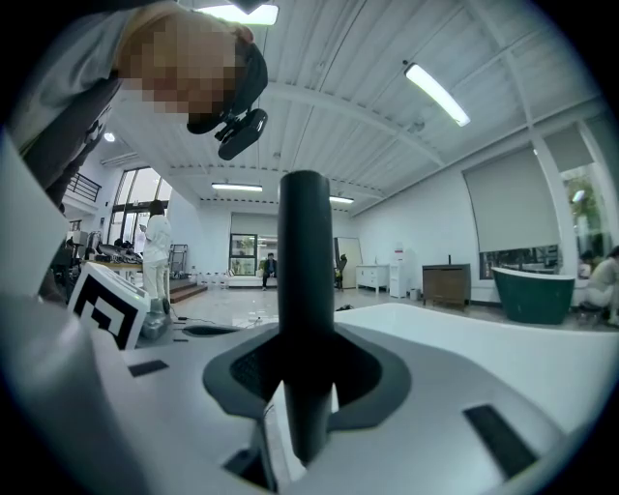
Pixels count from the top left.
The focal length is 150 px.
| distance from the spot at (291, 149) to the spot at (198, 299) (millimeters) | 3637 |
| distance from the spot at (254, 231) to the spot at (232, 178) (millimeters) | 2092 |
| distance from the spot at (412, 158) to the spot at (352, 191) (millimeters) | 1629 |
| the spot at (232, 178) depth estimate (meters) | 2.968 |
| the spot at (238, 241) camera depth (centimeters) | 459.0 |
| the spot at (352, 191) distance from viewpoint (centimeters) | 357.8 |
